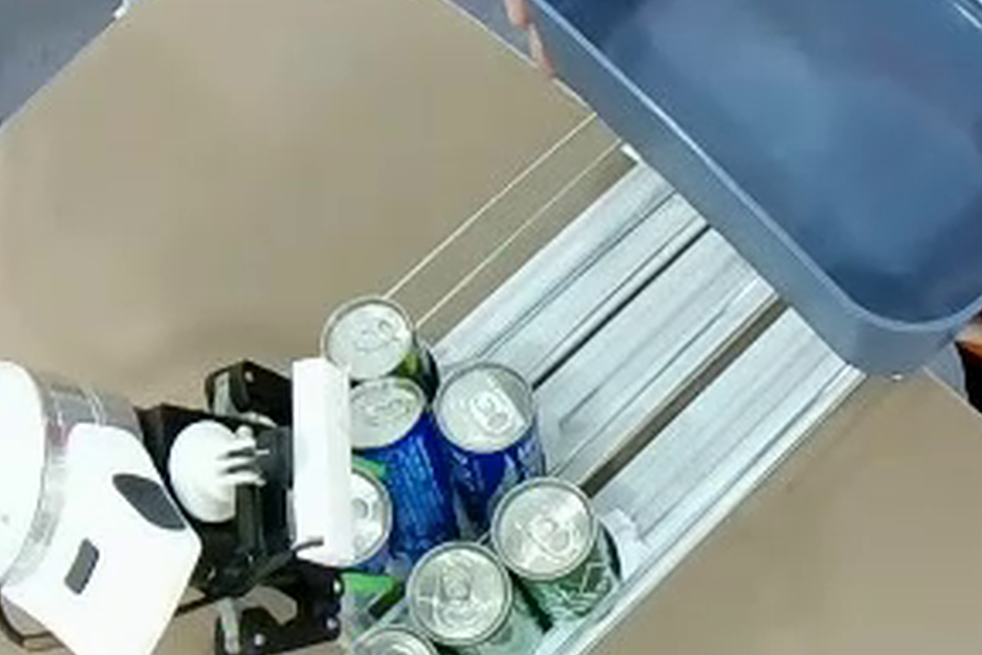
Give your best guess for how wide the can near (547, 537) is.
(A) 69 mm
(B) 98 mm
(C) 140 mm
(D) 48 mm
D
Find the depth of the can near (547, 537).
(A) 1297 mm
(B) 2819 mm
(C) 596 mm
C
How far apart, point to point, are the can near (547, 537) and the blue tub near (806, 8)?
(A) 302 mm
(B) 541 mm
A
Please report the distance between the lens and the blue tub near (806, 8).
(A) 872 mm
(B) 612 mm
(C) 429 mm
B
